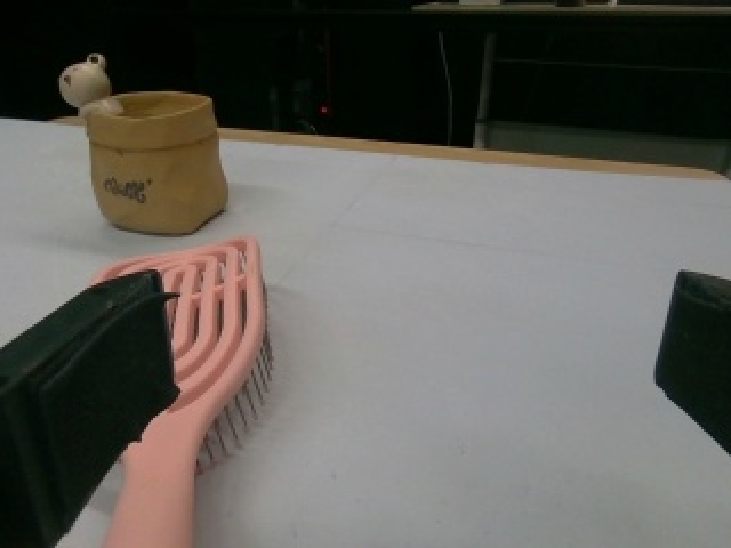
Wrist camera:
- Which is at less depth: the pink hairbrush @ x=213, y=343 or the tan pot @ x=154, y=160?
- It's the pink hairbrush.
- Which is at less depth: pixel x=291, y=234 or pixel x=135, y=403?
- It's pixel x=135, y=403.
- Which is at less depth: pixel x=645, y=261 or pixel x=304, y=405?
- It's pixel x=304, y=405.
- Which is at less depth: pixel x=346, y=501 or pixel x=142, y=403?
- It's pixel x=142, y=403.
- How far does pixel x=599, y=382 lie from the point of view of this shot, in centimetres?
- Close to 20.0 cm.
